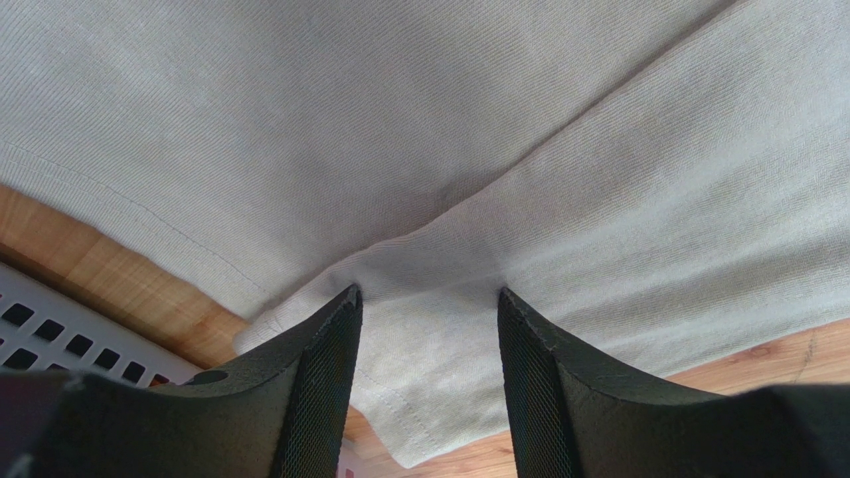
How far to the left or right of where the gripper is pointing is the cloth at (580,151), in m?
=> Right 0.039m
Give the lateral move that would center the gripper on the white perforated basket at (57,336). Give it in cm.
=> Left 13.4cm
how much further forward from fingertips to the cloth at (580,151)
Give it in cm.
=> 0.8cm
